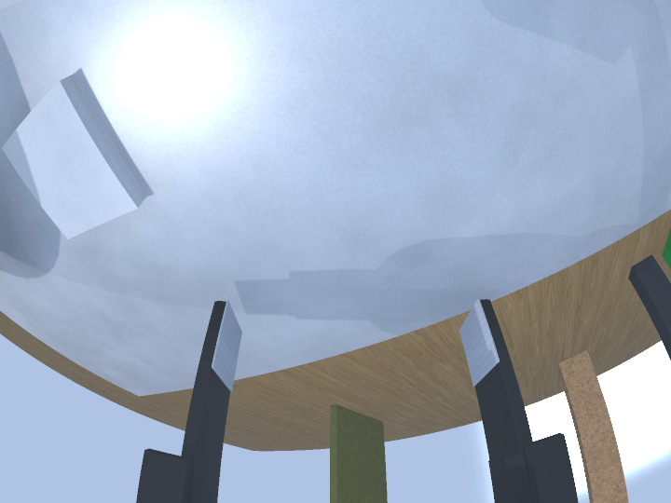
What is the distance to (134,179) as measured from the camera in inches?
3.16

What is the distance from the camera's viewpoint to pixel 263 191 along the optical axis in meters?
0.086

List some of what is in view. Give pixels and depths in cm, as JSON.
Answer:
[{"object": "tile", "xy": [72, 162], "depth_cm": 6.7}]

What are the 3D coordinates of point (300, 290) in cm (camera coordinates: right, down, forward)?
(-1.4, 1.5, 11.9)

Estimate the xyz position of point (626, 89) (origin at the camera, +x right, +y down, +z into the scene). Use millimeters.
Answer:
(89, -50, 54)

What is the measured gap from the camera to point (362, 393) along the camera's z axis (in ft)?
6.803

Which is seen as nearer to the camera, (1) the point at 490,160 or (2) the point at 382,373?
(1) the point at 490,160

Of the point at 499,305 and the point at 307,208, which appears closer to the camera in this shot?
the point at 307,208

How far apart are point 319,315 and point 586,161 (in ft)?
0.397

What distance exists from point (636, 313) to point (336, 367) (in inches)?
91.50

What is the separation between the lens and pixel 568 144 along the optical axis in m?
0.071

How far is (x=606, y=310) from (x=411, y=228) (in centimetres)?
220.8

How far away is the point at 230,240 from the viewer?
0.100 metres

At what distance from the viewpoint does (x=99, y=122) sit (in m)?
0.065

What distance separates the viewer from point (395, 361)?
1671 mm

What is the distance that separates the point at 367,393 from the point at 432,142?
2.278 meters

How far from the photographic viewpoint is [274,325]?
13.9 centimetres

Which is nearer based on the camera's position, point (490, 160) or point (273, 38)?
point (273, 38)
